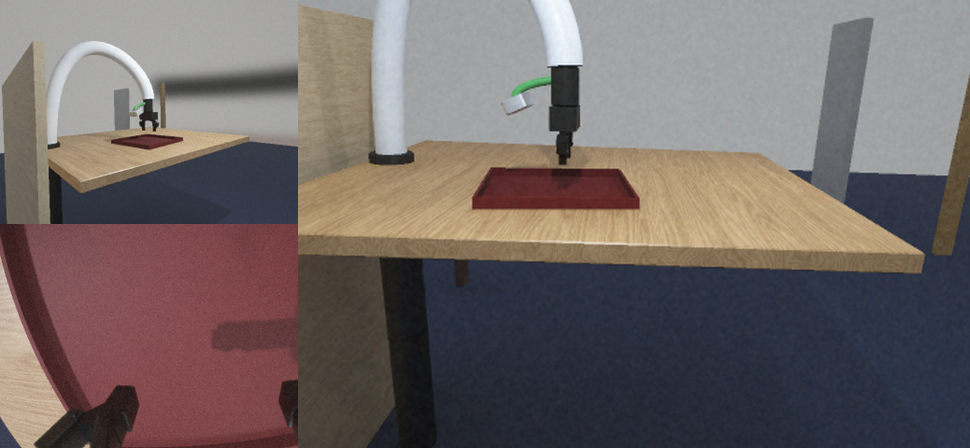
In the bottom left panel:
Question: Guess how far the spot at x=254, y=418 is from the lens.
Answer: 17.0 cm

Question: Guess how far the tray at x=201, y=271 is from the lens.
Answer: 12.7 cm

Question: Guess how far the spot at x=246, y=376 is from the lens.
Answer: 15.3 cm

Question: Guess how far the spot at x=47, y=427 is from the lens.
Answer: 24.6 cm

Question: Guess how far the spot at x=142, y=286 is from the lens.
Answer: 13.9 cm

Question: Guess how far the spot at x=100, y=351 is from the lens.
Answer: 16.9 cm

